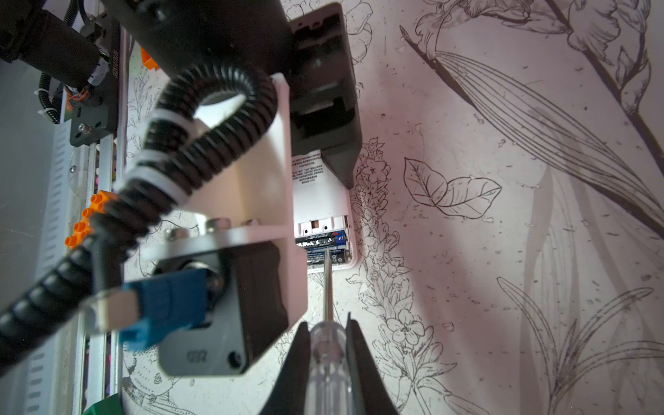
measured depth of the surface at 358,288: 17.2 cm
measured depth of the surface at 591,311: 13.3 cm
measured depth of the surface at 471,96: 17.8 cm
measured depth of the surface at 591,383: 12.7 cm
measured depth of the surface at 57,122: 34.1 cm
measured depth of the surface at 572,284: 13.8 cm
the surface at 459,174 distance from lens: 16.8 cm
